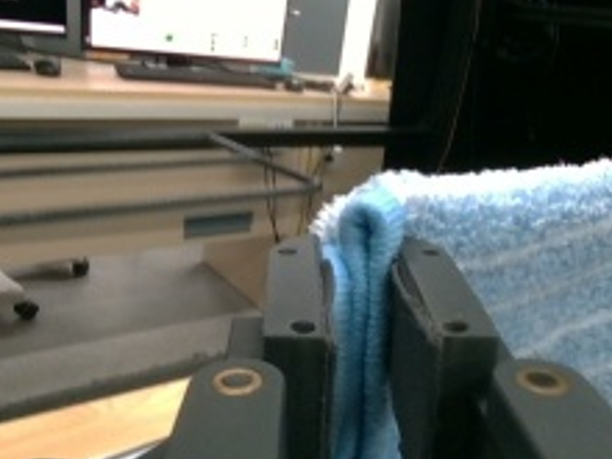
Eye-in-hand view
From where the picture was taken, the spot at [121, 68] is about 63.7 inches away.
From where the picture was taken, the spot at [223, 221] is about 67.8 inches away.
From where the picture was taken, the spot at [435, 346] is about 2.9 inches away.
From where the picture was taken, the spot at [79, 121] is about 53.2 inches away.
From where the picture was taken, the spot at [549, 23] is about 57.9 inches away.
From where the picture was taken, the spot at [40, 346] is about 65.7 inches away.
